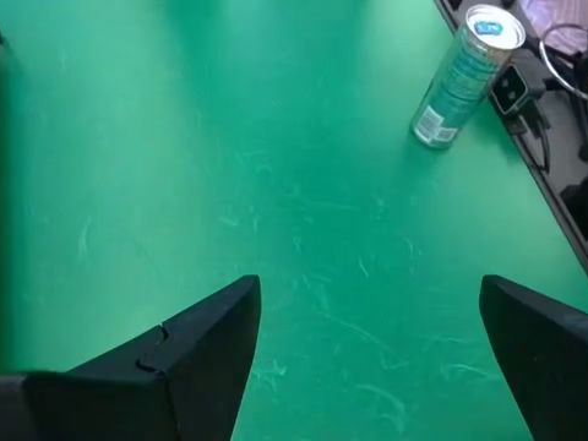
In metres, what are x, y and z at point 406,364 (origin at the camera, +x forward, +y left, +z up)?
(0.303, -0.089, -0.113)

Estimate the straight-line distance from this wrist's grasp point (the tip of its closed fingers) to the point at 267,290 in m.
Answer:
0.223

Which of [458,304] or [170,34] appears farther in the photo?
[170,34]

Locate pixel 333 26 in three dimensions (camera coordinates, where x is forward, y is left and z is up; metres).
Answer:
(0.507, -0.052, 0.249)

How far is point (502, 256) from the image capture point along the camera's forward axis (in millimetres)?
361

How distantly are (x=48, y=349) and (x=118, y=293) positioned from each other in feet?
0.183

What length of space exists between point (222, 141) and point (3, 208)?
0.185 meters

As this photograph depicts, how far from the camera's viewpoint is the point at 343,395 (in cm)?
28.9

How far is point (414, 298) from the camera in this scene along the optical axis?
1.088 feet

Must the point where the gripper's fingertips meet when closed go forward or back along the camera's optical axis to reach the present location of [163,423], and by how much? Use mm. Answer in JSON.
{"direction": "back", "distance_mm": 47}

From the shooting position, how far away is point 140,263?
32.7 cm

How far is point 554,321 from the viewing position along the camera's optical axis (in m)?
0.071

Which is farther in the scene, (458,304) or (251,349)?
(458,304)

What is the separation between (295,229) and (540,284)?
0.774 ft

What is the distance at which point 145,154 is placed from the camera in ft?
1.245

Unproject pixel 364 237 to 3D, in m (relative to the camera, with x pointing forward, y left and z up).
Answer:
(0.357, -0.065, -0.015)

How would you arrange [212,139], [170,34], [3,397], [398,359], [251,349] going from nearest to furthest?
1. [3,397]
2. [251,349]
3. [398,359]
4. [212,139]
5. [170,34]

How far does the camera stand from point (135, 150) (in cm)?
38.1

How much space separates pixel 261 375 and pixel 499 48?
1.029ft

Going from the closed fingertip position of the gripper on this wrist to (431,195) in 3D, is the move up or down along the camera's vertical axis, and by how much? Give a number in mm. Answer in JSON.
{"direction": "up", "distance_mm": 46}

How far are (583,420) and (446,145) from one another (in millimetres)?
384

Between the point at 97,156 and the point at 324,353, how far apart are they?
264 millimetres

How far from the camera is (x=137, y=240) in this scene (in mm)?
336

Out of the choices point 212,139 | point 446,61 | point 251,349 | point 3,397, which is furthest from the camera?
point 212,139

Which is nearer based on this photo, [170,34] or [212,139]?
[212,139]

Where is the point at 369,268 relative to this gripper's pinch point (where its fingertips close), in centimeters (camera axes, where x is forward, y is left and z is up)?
(23.5, -4.5, -2.2)

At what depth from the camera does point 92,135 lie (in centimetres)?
38.5
